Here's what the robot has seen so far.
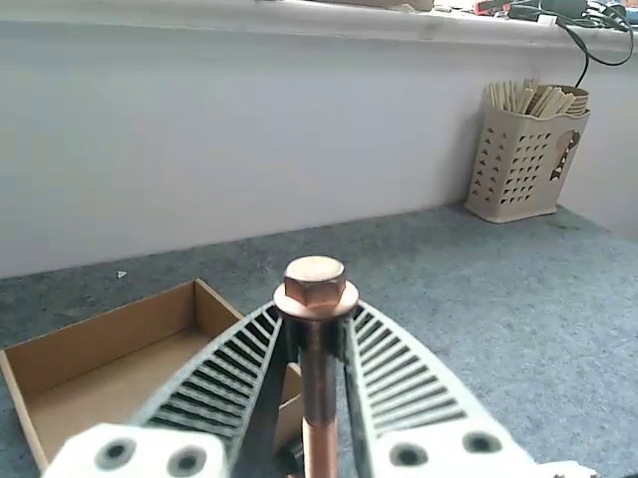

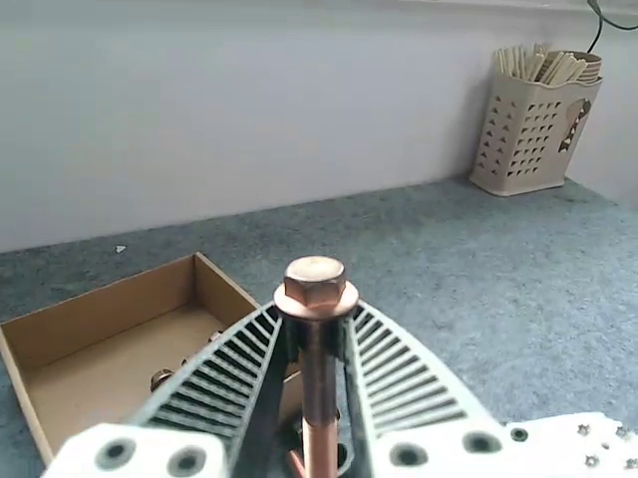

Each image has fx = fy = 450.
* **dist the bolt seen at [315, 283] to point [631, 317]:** 44.7 cm
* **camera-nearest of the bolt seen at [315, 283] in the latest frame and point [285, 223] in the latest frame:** The bolt seen at [315, 283] in the latest frame
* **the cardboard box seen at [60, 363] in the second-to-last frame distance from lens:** 32.8 cm
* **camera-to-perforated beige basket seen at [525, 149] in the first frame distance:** 63.4 cm
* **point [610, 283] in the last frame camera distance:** 48.4 cm
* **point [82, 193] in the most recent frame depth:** 44.3 cm
